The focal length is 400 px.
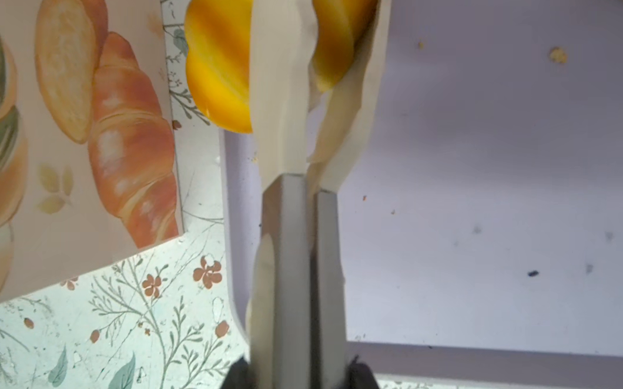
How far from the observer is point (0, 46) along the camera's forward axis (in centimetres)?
11.6

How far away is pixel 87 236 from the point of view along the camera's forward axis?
0.500ft

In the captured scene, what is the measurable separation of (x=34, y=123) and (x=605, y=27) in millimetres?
220

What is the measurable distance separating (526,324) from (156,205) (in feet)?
0.585

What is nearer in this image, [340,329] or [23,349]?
[340,329]

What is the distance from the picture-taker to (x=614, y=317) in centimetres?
17.2

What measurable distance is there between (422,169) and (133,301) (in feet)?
0.570

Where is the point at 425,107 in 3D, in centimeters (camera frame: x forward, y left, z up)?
(18.0, -5.2, 3.8)

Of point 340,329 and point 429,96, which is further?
point 429,96

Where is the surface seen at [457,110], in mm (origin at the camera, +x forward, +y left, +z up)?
(177, -66, 36)

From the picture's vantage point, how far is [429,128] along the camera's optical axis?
0.181 m

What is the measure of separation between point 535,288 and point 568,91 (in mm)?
80

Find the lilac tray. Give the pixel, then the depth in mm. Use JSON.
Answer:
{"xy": [596, 215], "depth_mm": 169}

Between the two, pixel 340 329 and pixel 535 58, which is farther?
pixel 535 58

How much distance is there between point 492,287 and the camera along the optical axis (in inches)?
7.15

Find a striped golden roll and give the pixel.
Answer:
(224, 19)

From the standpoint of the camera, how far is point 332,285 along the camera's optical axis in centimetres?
8.5

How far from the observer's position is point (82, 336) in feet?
0.787

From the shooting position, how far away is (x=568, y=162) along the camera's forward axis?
0.556 ft
